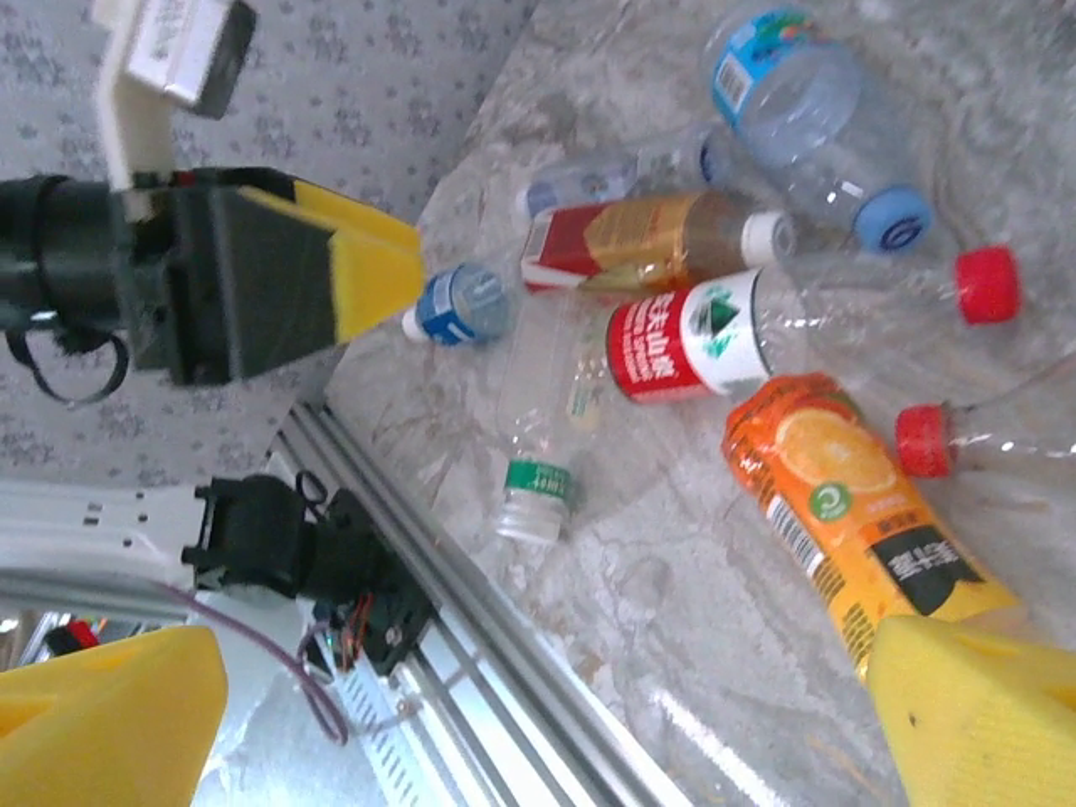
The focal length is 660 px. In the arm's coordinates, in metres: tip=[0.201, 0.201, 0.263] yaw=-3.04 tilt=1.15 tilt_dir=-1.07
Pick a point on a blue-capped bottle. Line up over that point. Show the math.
Blue-capped bottle: at (812, 116)
Going straight down, the gripper lands at: (973, 744)
Error right in the image ≈ 0.033 m (measured parallel to the ground, though from here the point appears left of the landing spot)
Error up in the image ≈ 0.285 m
Image right, in the arm's axes = (cos(yaw), sin(yaw)) = (cos(-3.04), sin(-3.04)) = (-0.995, -0.101)
Image up, in the arm's axes = (-sin(yaw), cos(yaw)) = (0.101, -0.995)
Move = error right × image right + error up × image up = 0.033 × (-0.995, -0.101) + 0.285 × (0.101, -0.995) = (-0.004, -0.287) m
New position = tip + move = (0.201, 0.201) + (-0.004, -0.287) = (0.197, -0.086) m
Length of the move = √((-0.004)² + (-0.287)²) = 0.287 m
Lined up already (within 0.02 m)? 0.287 ≥ 0.02, so no
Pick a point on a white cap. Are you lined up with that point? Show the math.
White cap: at (767, 239)
Going straight down, the gripper lands at: (973, 744)
Error right in the image ≈ -0.010 m
Error up in the image ≈ 0.237 m
Image right, in the arm's axes = (cos(yaw), sin(yaw)) = (cos(-3.04), sin(-3.04)) = (-0.995, -0.101)
Image up, in the arm's axes = (-sin(yaw), cos(yaw)) = (0.101, -0.995)
Move = error right × image right + error up × image up = -0.010 × (-0.995, -0.101) + 0.237 × (0.101, -0.995) = (0.034, -0.235) m
New position = tip + move = (0.201, 0.201) + (0.034, -0.235) = (0.235, -0.034) m
Length of the move = √(0.034² + (-0.235)²) = 0.237 m
Lined up (within 0.02 m)? 0.237 ≥ 0.02, so no
